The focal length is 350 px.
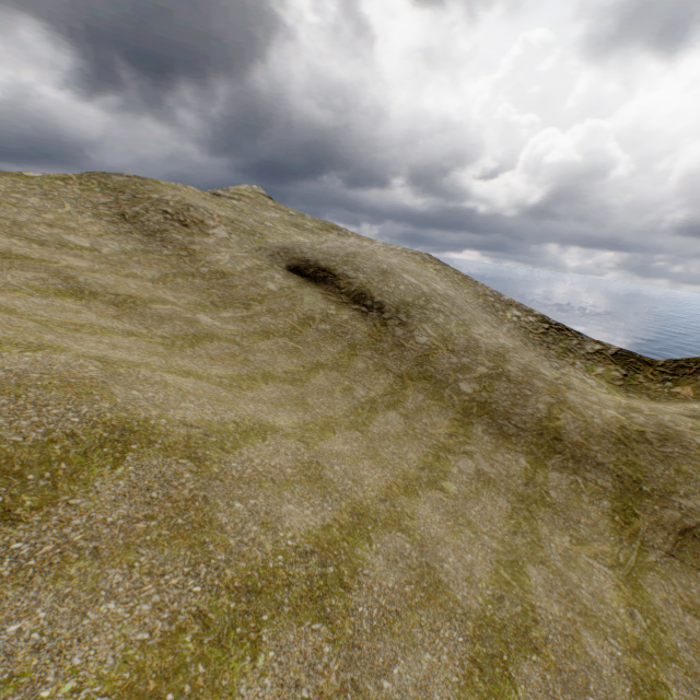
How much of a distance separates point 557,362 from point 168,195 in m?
36.4

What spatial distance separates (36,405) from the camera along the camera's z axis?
534 centimetres

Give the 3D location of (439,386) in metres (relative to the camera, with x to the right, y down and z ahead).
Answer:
(4.17, 1.71, 16.36)

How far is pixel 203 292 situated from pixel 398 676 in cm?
1700

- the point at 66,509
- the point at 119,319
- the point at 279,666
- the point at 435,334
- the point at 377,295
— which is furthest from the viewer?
the point at 377,295

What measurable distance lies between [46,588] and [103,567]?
517mm

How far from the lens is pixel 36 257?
1356 cm

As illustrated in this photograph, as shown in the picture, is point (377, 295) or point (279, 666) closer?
point (279, 666)

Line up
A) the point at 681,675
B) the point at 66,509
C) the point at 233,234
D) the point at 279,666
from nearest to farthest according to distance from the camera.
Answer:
the point at 279,666
the point at 66,509
the point at 681,675
the point at 233,234

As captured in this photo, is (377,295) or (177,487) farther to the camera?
(377,295)

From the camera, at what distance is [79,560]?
4082mm

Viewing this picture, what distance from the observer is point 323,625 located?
4.98m

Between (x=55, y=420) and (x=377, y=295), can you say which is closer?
(x=55, y=420)

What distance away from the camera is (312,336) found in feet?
57.9

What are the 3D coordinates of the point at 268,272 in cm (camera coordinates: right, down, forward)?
(-522, -494, 2241)

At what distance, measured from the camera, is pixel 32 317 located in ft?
29.0

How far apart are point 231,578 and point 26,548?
92.9 inches

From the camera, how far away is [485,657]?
609 centimetres

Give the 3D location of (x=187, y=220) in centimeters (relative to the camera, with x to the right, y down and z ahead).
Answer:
(-1190, -950, 2564)

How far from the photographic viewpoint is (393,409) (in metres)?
14.2

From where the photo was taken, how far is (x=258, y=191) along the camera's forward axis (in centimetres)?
5444

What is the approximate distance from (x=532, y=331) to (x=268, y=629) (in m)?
37.1

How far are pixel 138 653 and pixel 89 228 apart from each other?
22.9 meters
